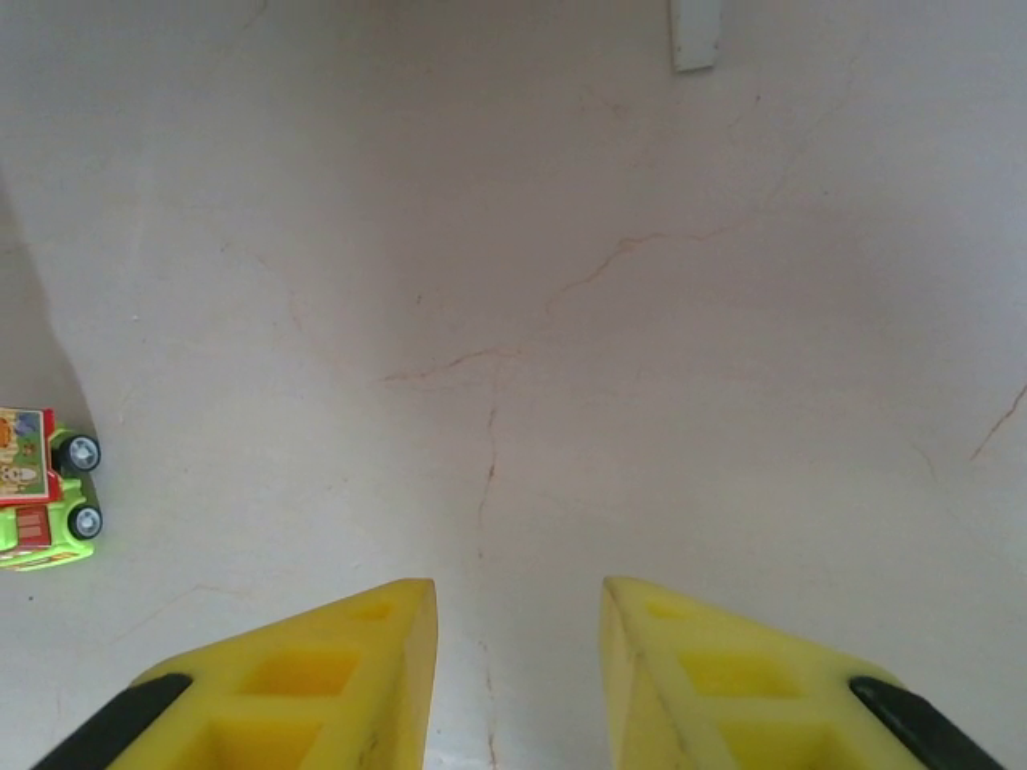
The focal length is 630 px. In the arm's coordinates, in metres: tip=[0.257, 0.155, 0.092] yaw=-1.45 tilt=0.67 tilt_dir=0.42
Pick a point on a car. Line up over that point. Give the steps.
Car: at (52, 520)
Where the gripper would land: (585, 559)
Offset right in the image: about -0.164 m
Offset up in the image: about 0.008 m
Image right, in the arm's axes = (cos(yaw), sin(yaw)) = (cos(-1.45), sin(-1.45)) = (0.121, -0.993)
Image up, in the arm's axes = (-sin(yaw), cos(yaw)) = (0.993, 0.121)
Move = offset right * image right + offset up * image up = -0.164 * (0.121, -0.993) + 0.008 * (0.993, 0.121) = (-0.012, 0.164) m
Target = tip + move = (0.257, 0.155) + (-0.012, 0.164) = (0.245, 0.319) m
Distance to move = sqrt((-0.012)^2 + 0.164^2) = 0.164 m
Lined up already (within 0.02 m)? 0.164 >= 0.02, so no
